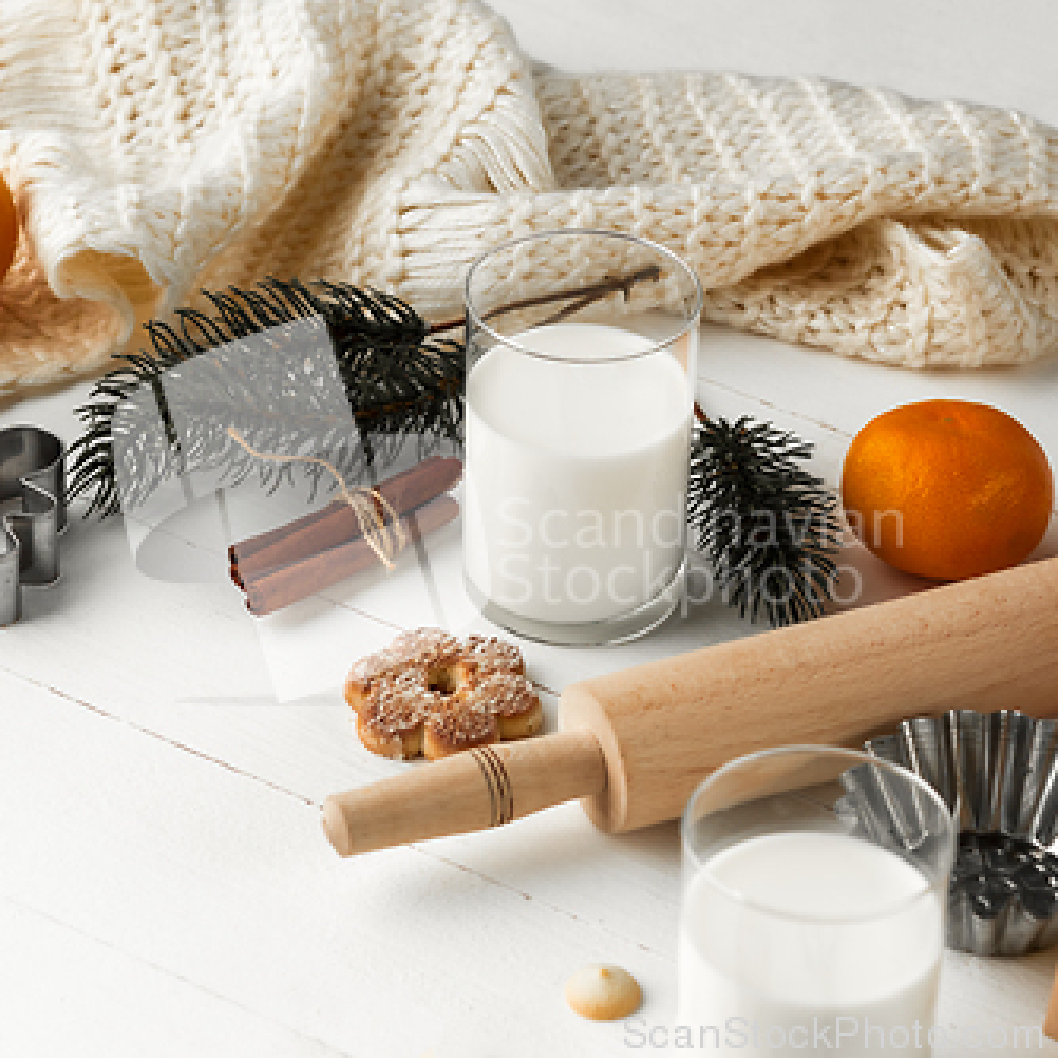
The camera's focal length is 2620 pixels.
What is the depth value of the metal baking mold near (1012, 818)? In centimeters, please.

It's roughly 71.6 centimeters from the lens.

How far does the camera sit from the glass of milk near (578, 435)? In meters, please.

Estimated at 0.744 meters.

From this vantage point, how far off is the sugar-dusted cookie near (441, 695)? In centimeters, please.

Close to 75.6 centimeters.

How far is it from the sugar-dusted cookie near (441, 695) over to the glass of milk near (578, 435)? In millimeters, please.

~85 millimeters

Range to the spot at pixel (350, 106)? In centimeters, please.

Estimated at 93.6 centimeters.

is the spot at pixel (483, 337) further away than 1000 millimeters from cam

nope

